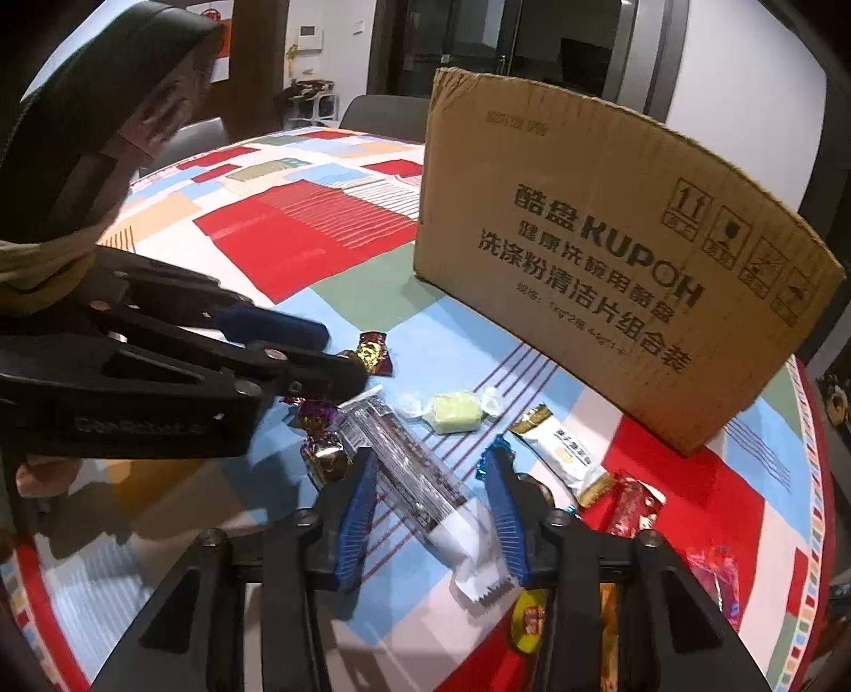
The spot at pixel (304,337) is 2.9 cm above the tabletop.
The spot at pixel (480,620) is 0.0 cm above the tabletop.
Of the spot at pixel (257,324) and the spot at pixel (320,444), the spot at pixel (257,324) is higher.
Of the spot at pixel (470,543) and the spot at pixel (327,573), the spot at pixel (470,543) is lower.
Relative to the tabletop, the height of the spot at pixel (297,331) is 3.3 cm.
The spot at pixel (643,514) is 1.8 cm above the tabletop.
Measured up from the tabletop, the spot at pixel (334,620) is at 0.0 cm.
